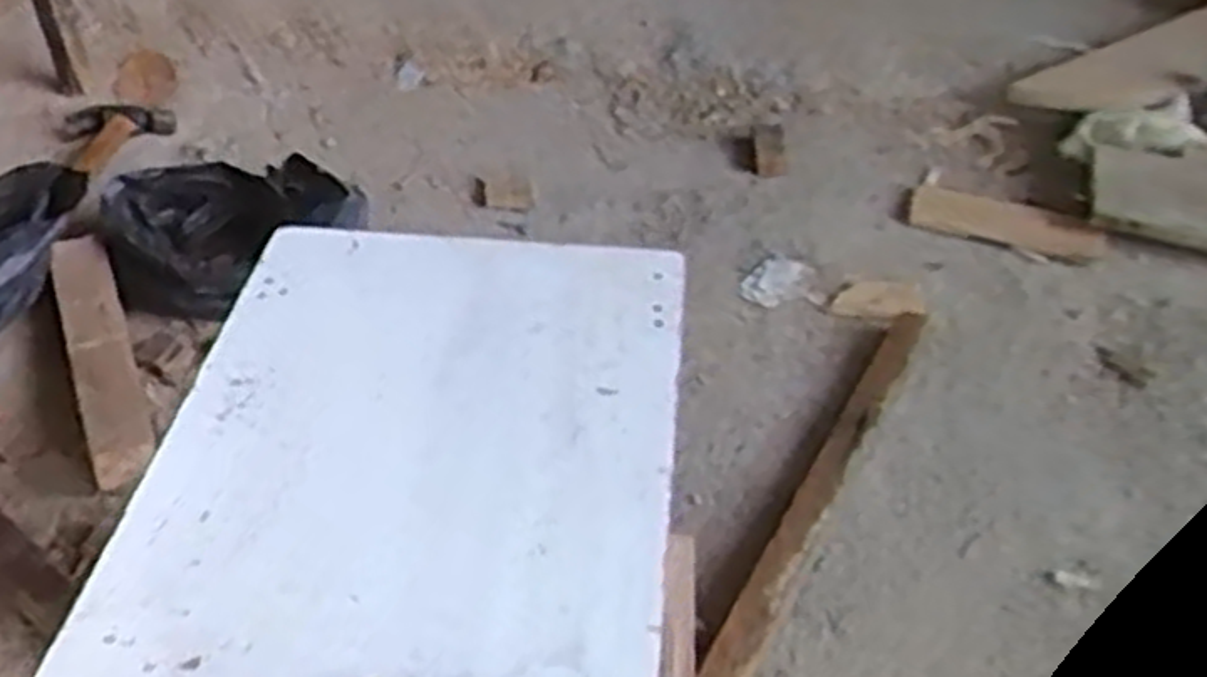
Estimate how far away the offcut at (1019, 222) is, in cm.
106.3
